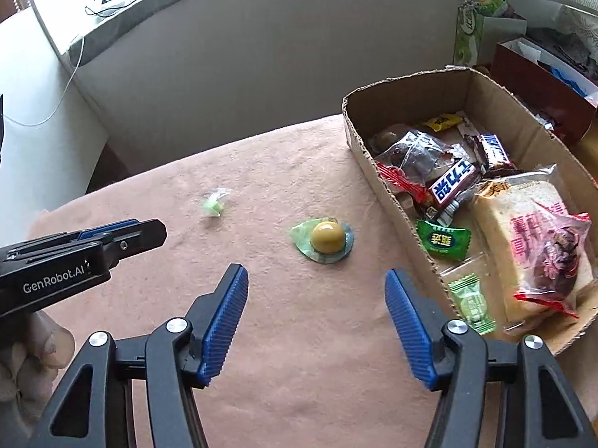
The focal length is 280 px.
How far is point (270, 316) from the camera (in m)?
0.208
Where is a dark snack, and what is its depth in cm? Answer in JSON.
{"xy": [490, 153], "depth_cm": 21.8}
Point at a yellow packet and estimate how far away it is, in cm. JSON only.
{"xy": [444, 120], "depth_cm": 27.5}
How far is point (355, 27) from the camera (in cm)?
63.0
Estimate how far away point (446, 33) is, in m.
0.668
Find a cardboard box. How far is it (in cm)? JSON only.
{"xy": [416, 98], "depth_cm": 27.2}
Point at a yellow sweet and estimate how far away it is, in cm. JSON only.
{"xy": [328, 235], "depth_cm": 22.3}
